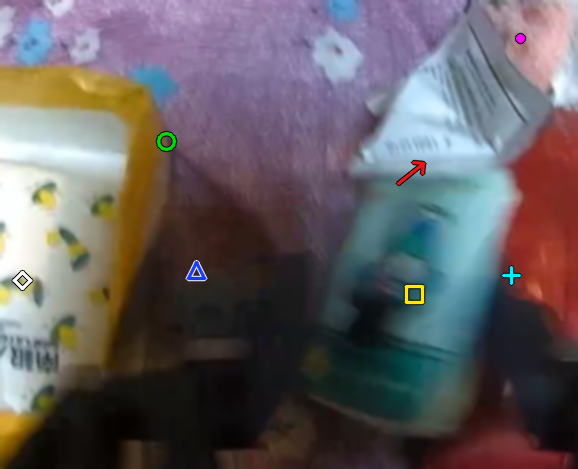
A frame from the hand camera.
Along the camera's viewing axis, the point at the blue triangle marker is 15.1 cm out.
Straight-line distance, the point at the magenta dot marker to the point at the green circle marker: 13.4 cm.
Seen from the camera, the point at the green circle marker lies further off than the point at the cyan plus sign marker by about 2.8 cm.
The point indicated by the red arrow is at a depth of 12.9 cm.
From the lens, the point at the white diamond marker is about 10.9 cm away.
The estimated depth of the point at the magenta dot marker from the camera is 14.2 cm.
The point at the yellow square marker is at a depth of 11.3 cm.
